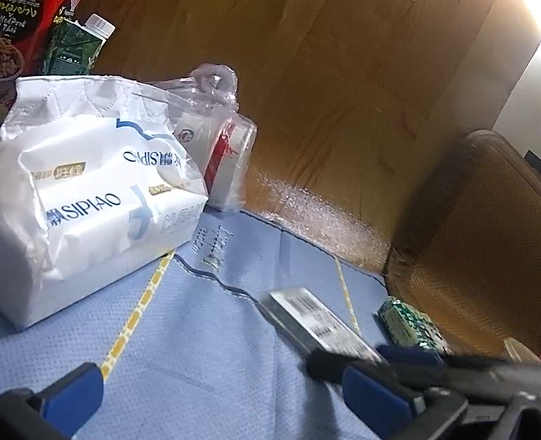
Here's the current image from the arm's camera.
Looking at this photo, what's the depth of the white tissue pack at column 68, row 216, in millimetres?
around 151 millimetres
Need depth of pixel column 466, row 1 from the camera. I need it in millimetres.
around 399 millimetres
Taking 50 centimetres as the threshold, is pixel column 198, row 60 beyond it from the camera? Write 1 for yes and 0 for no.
0
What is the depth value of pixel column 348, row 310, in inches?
around 12.7 inches
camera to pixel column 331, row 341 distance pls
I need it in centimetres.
around 23.6 centimetres
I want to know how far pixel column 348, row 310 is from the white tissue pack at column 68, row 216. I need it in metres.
around 0.239 metres
